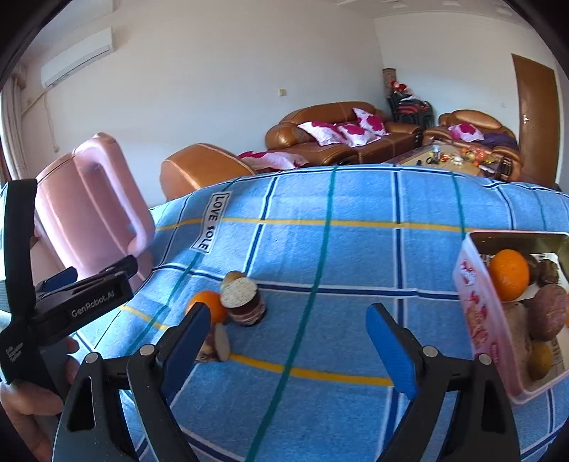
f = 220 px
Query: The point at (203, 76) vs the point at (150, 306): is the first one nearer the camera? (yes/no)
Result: No.
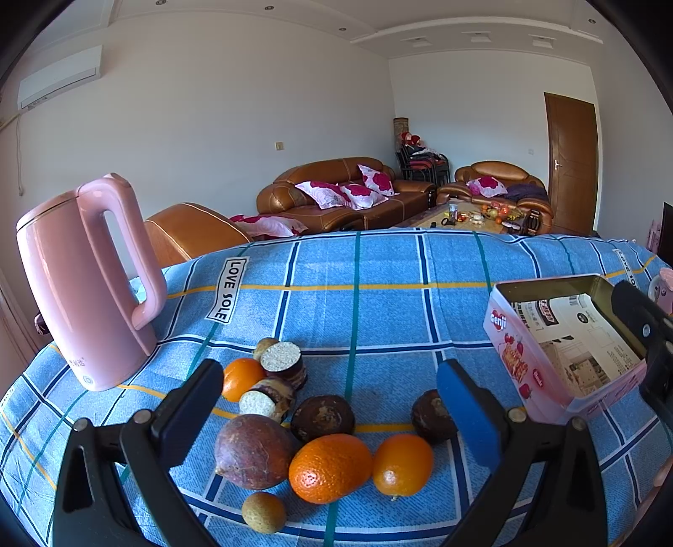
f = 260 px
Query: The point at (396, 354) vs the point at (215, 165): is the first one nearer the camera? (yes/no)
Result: Yes.
